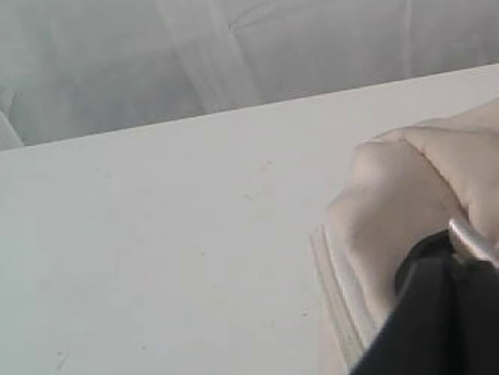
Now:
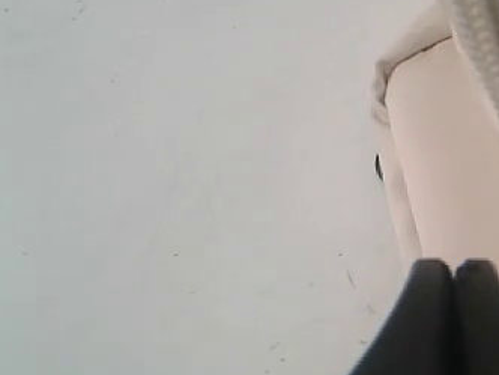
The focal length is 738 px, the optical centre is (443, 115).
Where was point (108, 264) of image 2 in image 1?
out of view
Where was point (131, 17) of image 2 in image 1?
out of view
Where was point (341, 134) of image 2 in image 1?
out of view
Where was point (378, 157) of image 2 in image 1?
out of view
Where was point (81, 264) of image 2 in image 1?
out of view
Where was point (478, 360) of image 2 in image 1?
on the gripper
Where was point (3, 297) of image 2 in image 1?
out of view
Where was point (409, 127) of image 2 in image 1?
out of view
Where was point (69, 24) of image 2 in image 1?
out of view
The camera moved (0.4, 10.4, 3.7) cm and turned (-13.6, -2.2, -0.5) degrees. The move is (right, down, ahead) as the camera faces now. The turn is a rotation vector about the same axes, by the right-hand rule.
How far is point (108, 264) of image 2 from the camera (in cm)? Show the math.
Same point in image 1: out of view, so can't triangulate
Depth by eye: about 30.2 cm
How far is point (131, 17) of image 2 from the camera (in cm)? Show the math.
Same point in image 1: out of view, so can't triangulate
Depth by eye: about 44.7 cm
